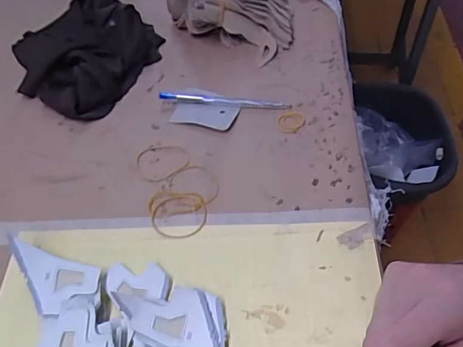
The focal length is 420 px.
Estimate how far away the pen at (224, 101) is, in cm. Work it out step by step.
Opposite edges: (159, 95), (289, 107)
Actual size across the line of sight ≈ 14.2 cm
Size in the image = √((289 − 159)² + (107 − 95)²) = 131 px
Distance = focal length × actual size ÷ size in the image = 420 × 14.2 ÷ 131 = 45.5 cm
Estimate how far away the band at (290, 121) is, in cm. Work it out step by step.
Opposite edges: (277, 122), (305, 122)
Actual size across the line of sight ≈ 2.9 cm
Size in the image = 305 − 277 = 28 px
Distance = focal length × actual size ÷ size in the image = 420 × 2.9 ÷ 28 = 43.5 cm
